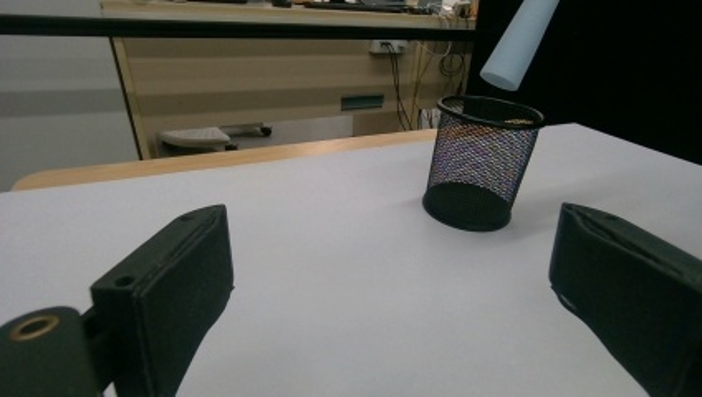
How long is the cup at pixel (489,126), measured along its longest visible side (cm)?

Measured end to end, the cup at pixel (489,126) is approximately 12.6cm.

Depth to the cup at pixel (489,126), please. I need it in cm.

From the viewpoint of this photo, the cup at pixel (489,126) is 26.8cm away.

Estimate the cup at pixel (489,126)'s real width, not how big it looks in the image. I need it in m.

From the image, the width of the cup at pixel (489,126) is estimated at 0.075m.

